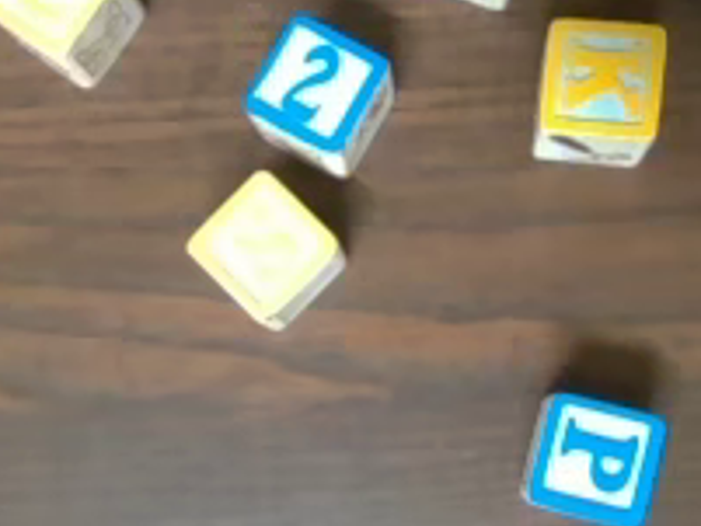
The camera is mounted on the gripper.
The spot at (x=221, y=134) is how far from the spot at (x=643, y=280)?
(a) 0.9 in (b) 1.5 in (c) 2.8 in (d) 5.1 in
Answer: d
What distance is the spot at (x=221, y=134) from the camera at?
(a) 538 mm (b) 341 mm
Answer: b
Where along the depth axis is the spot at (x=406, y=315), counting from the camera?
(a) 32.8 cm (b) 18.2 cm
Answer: a
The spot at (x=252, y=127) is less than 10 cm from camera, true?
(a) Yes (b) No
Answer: b
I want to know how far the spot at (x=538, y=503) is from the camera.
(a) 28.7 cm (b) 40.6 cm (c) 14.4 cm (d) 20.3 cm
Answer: a
